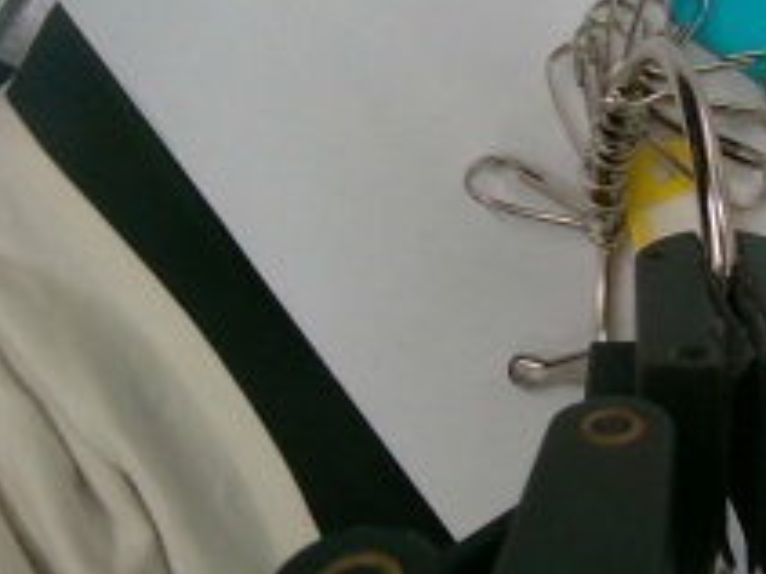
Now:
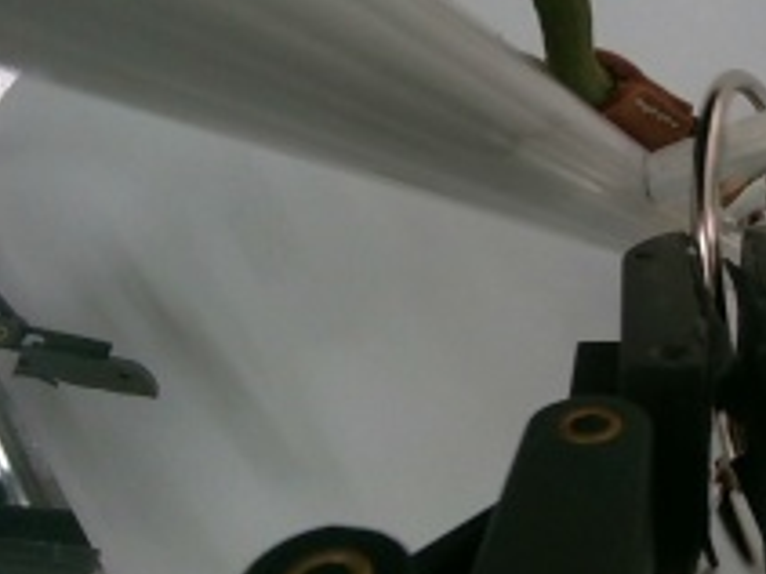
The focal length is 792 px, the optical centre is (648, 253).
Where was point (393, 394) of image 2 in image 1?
out of view
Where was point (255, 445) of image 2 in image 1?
out of view
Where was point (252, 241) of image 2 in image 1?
out of view
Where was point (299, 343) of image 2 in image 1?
out of view
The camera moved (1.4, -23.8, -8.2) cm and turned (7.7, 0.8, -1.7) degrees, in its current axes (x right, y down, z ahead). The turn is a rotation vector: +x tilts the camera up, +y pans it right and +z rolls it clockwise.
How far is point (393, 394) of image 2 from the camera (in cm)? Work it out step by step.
In image 1: out of view, so can't triangulate
Depth by eye ≈ 29.9 cm
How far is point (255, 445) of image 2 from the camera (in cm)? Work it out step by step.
In image 1: out of view, so can't triangulate
Depth by eye ≈ 31.6 cm
